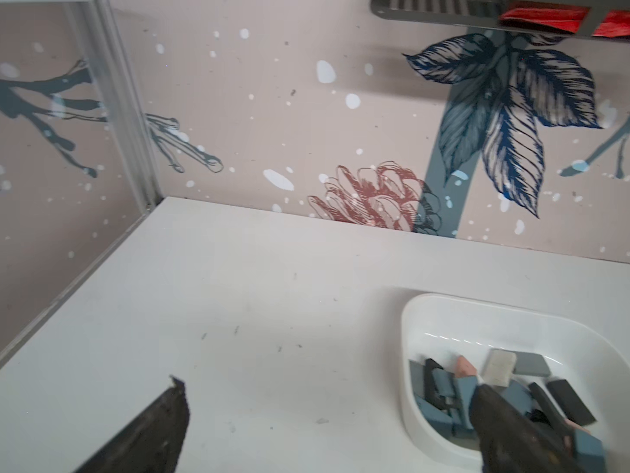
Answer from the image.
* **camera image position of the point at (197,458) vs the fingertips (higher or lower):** lower
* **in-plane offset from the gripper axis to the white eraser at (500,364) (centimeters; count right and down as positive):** (21, 20)
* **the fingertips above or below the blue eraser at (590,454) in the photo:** above
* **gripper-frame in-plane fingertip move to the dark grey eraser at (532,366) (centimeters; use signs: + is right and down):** (26, 21)
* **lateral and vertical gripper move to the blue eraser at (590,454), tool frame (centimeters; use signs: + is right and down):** (26, 22)
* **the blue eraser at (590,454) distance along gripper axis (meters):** 0.10
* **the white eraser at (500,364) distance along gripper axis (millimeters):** 186
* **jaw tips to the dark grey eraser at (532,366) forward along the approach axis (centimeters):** 19
